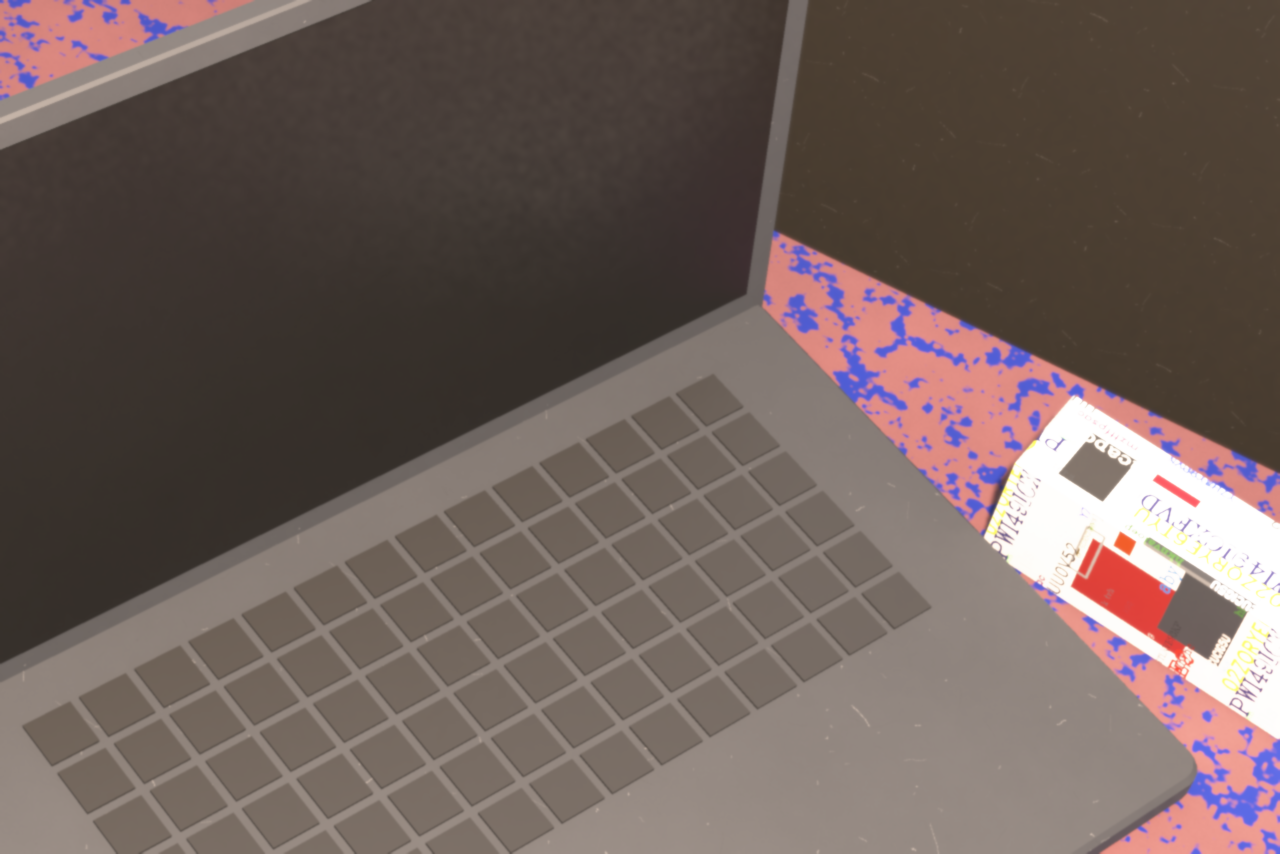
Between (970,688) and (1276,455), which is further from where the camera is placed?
(1276,455)

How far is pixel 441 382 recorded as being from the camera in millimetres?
963

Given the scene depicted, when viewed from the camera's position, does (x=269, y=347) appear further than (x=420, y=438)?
No

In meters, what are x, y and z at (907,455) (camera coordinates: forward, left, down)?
(1.041, -0.089, 0.010)

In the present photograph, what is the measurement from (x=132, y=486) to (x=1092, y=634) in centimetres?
31.7

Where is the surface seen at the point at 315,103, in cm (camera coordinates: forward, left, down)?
(84.7, 8.8, -8.8)

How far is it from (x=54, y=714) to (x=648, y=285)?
9.37 inches

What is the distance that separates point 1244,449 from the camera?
1.436 metres

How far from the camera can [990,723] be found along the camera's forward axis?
96.2 centimetres

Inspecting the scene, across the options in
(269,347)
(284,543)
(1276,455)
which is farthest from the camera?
(1276,455)

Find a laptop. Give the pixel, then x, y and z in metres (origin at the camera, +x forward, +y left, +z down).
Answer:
(484, 471), at (0.991, 0.049, 0.014)

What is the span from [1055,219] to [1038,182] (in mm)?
21

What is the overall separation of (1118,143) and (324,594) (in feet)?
1.744

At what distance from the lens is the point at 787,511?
3.281 feet

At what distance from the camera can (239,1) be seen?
112.4 cm

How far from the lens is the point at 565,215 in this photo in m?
0.953

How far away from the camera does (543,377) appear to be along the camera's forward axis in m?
0.998

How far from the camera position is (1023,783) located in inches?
37.38
